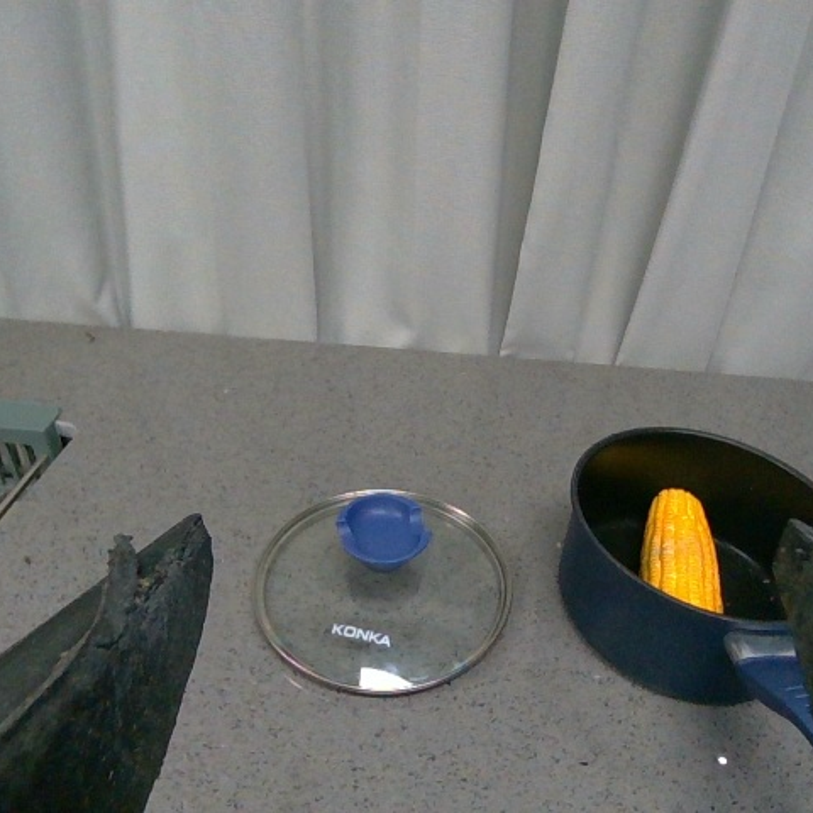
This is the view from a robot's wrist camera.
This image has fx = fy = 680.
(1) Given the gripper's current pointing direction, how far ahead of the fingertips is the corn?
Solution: 9.6in
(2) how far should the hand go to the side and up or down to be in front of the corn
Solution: right: 5.8in; down: 8.6in
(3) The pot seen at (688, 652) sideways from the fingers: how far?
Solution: right: 5.2in
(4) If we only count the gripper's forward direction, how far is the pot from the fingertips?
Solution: 6.8in
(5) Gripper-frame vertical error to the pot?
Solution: down: 8.9in
